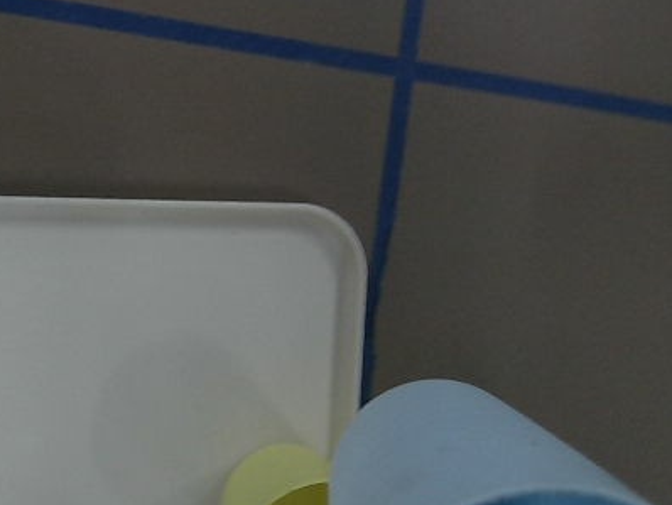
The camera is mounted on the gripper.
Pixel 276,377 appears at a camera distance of 39.4 cm.
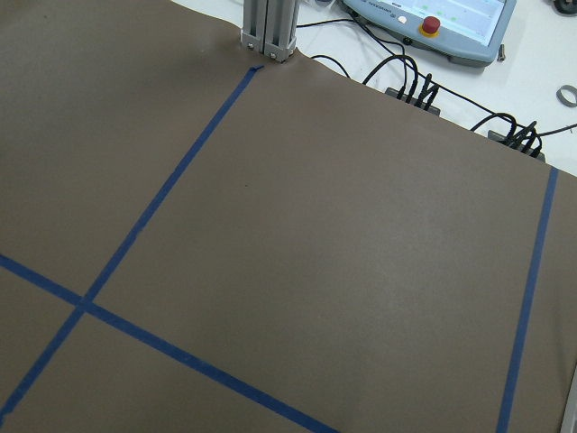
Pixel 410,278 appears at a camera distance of 43.4 cm.
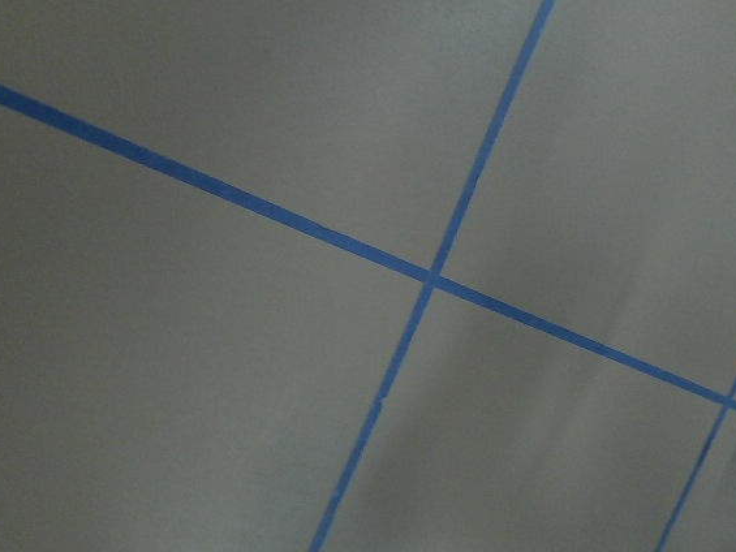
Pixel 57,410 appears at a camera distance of 38.7 cm.
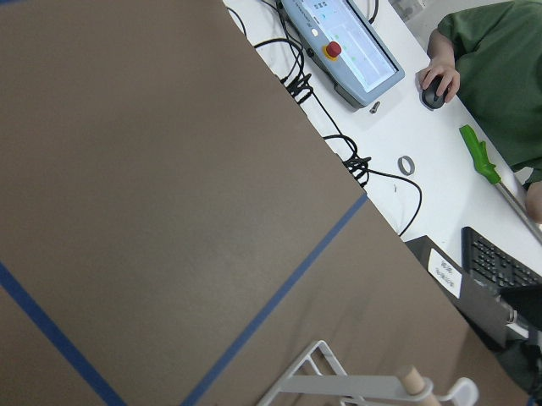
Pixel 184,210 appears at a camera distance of 40.0 cm.
